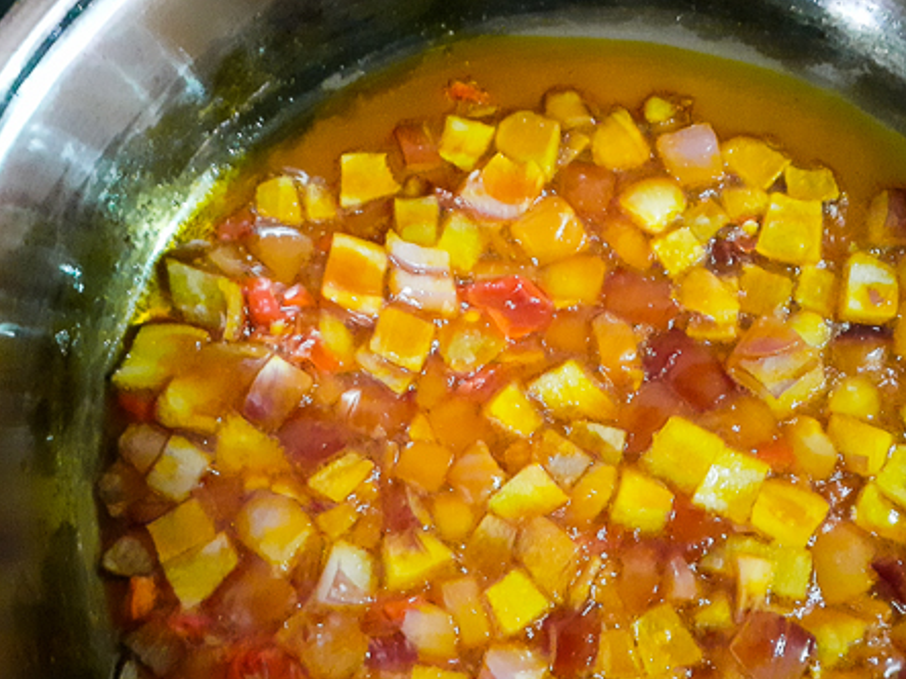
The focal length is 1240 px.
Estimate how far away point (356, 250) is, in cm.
23.8
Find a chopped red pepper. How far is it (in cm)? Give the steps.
Location: (512, 303)
Edge pixels: (465, 287), (553, 318)
Size in the image = √((553 − 465)² + (318 − 287)²) = 93 px
Real size ≈ 1.8 cm
Distance = focal length × real size / size in the image = 1240 × 1.8 / 93 = 24.0 cm
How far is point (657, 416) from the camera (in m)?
0.24
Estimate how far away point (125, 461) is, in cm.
24.5
